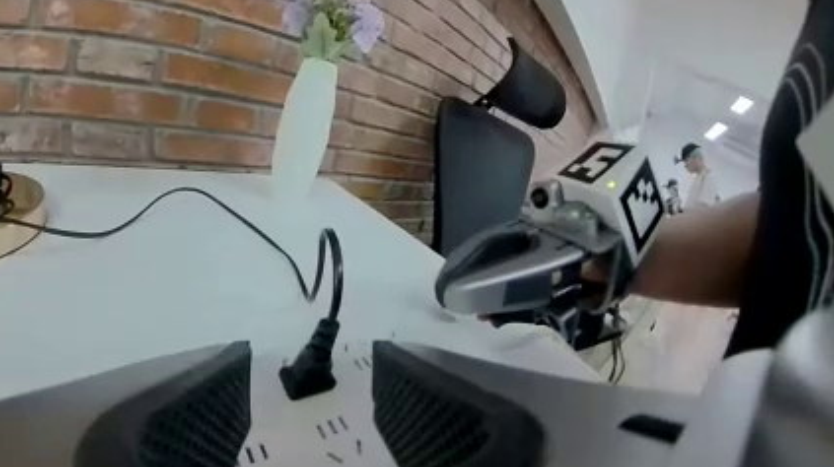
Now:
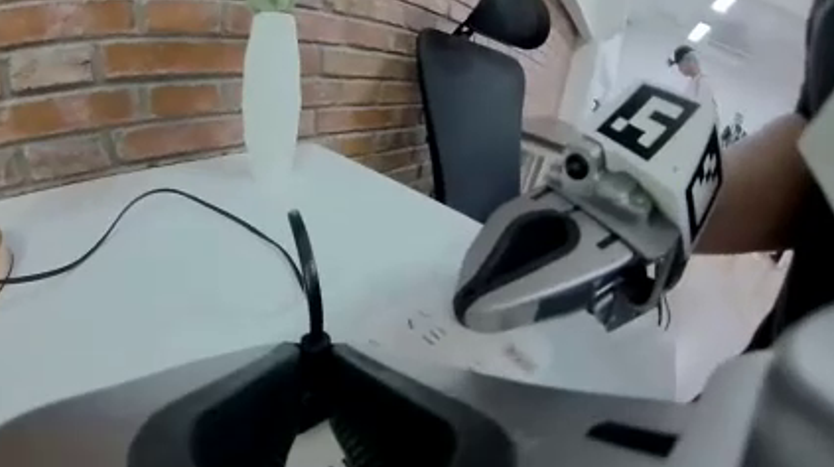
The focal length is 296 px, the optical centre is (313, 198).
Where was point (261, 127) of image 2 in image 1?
[288, 155]
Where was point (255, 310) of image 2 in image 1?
[258, 308]
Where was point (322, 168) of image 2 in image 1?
[334, 202]
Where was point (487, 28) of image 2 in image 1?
[506, 103]
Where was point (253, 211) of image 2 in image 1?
[269, 225]
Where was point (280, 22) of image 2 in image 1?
[325, 69]
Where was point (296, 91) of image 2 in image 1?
[326, 130]
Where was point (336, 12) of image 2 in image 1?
[372, 67]
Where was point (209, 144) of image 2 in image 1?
[237, 161]
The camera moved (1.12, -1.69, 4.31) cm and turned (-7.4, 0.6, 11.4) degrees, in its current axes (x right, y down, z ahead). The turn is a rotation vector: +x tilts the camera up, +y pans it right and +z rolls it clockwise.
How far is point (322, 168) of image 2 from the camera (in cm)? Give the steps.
Match in image 1: (334, 202)
Lens distortion: small
Without the rotation = (334, 202) rotated by (7.4, -0.6, -11.4) degrees = (328, 160)
Parallax in y = 160 - 168 = -8 px, too small to triangulate
Depth by eye ≈ 46.1 cm
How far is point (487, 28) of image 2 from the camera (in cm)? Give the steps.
Match in image 1: (506, 103)
Lens distortion: too large to triangulate
Depth by eye ≈ 55.4 cm
